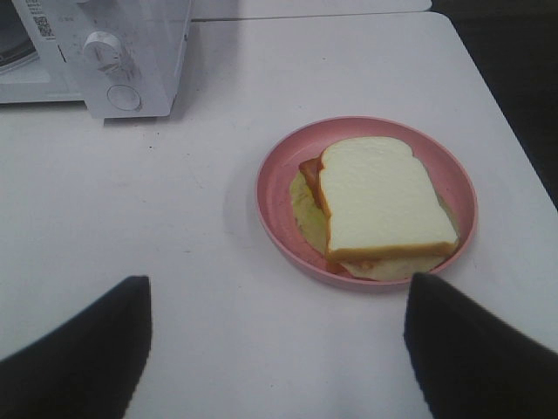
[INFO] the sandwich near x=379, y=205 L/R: Right
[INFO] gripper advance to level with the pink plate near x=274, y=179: 33.3cm
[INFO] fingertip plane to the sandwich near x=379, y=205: 25.2cm
